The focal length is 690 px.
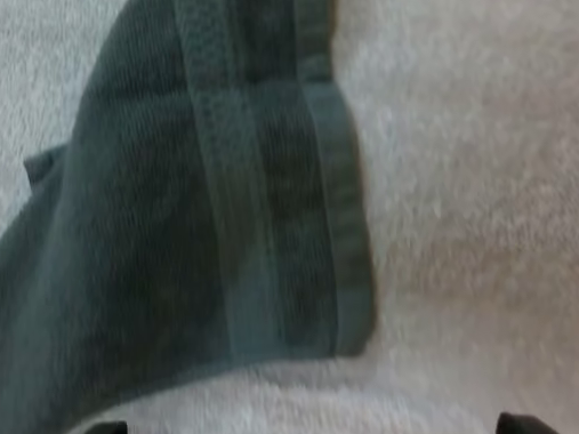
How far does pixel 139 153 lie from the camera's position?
13.16 inches

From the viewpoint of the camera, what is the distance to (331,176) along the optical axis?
0.343 meters

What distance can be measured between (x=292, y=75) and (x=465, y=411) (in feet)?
0.606

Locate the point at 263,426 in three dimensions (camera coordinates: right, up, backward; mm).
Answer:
(-13, -106, -350)

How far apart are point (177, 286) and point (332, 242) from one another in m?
0.079

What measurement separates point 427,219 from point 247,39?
12.4 centimetres

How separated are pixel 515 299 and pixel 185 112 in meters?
0.183

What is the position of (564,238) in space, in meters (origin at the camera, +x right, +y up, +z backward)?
(0.131, -0.010, -0.338)

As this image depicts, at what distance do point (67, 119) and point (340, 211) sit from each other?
15.5cm

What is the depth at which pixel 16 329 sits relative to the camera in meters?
0.351

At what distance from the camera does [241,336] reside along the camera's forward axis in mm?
343

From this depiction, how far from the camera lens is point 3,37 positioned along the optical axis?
0.381m

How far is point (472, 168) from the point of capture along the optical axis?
0.345 meters

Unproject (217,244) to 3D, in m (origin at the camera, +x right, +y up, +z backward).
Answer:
(-0.035, -0.014, -0.340)

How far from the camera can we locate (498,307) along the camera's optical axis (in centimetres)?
33.9

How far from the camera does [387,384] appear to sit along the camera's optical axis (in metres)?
0.343

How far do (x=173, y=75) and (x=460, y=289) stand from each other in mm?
174

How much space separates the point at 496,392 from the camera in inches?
13.28
